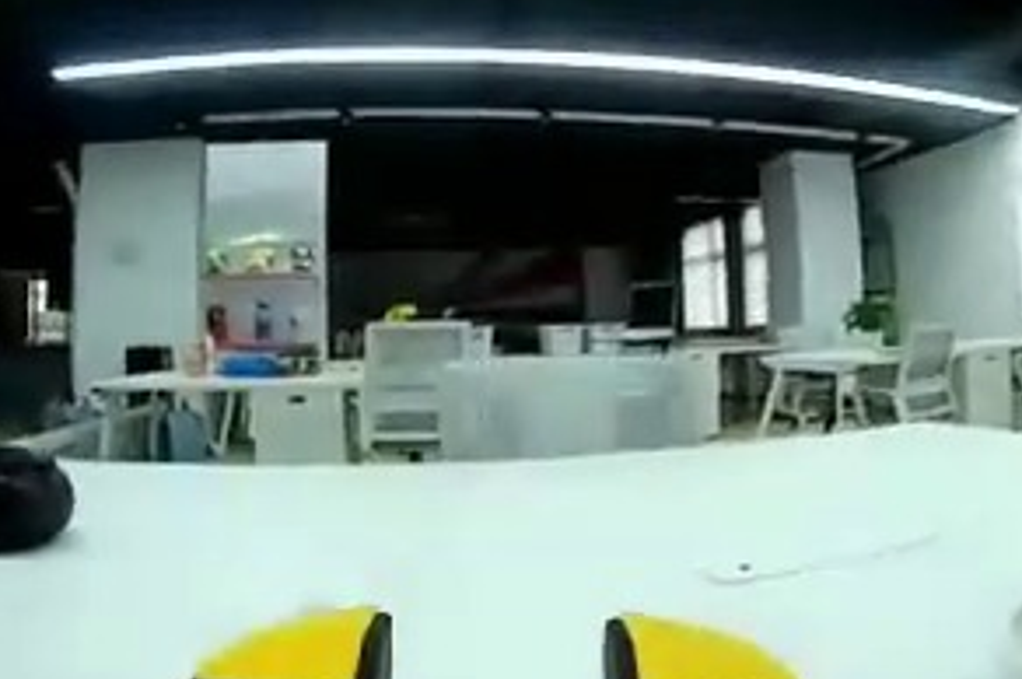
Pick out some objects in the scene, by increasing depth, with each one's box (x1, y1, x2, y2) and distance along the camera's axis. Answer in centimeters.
white office chair: [360, 322, 476, 455], 308.0 cm
white cabinet: [248, 385, 350, 466], 311.2 cm
white office chair: [858, 326, 959, 424], 340.8 cm
green potted plant: [844, 290, 900, 346], 442.7 cm

